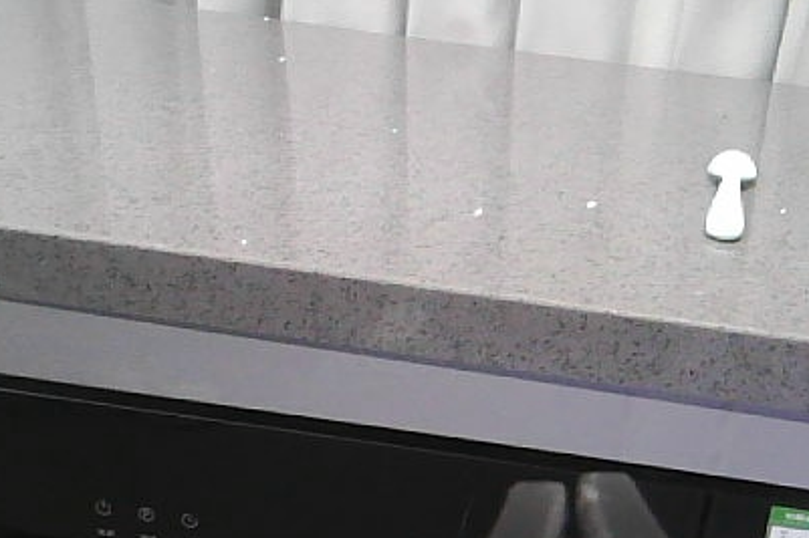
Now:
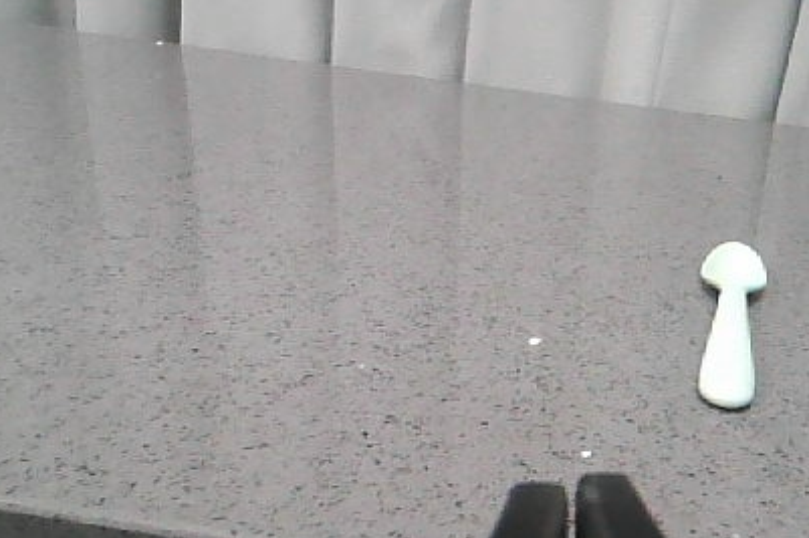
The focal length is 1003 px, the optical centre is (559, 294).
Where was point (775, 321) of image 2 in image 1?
[761, 198]
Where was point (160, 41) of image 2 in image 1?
[266, 17]
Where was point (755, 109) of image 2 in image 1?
[756, 72]
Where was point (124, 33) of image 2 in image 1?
[235, 9]
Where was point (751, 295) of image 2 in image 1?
[744, 183]
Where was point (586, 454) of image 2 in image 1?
[633, 257]
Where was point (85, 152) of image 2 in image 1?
[243, 91]
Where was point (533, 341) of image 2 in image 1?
[590, 204]
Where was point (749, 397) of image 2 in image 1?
[739, 235]
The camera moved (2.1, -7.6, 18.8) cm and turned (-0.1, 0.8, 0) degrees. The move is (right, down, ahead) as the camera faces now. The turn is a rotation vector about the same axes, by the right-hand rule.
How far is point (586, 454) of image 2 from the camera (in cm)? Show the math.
In image 1: (633, 257)
Lens distortion: small
Corrected for the turn = (633, 257) rotated by (0.1, -0.8, 0) degrees = (619, 255)
Disparity in y = 255 - 454 = -199 px
Pixels from centre = 255 - 294 = -39 px
Depth = (focal length · move down - pixels from centre · move ahead) / disparity = (1003 · (-7.6) - (-39) · 18.8) / (-199) = (-7622.8 - (-733.2)) / (-199) = -6889.6 / (-199) = 34.6 cm
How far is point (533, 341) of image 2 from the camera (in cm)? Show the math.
In image 1: (590, 204)
Lens distortion: small
Corrected for the turn = (590, 204) rotated by (0.1, -0.8, 0) degrees = (576, 202)
Disparity in y = 202 - 341 = -139 px
Pixels from centre = 202 - 294 = -92 px
Depth = (focal length · move down - pixels from centre · move ahead) / disparity = (1003 · (-7.6) - (-92) · 18.8) / (-139) = (-7622.8 - (-1729.6)) / (-139) = -5893.2 / (-139) = 42.4 cm
